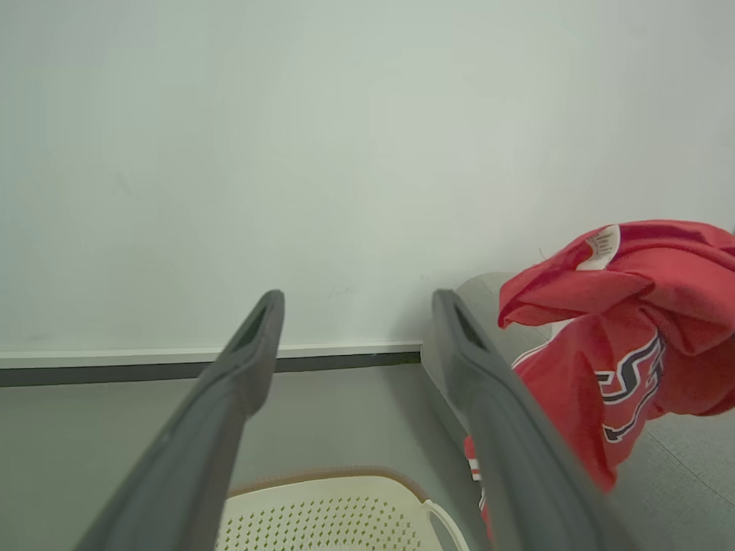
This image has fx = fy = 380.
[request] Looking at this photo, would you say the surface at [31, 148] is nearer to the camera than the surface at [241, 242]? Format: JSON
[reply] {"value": true}
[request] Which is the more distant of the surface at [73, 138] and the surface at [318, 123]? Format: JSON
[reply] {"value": "surface at [318, 123]"}
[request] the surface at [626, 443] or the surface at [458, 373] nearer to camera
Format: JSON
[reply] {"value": "surface at [458, 373]"}
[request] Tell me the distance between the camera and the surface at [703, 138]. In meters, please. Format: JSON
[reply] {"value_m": 1.018}
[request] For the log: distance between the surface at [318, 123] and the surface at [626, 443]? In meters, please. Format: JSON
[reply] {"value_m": 0.550}
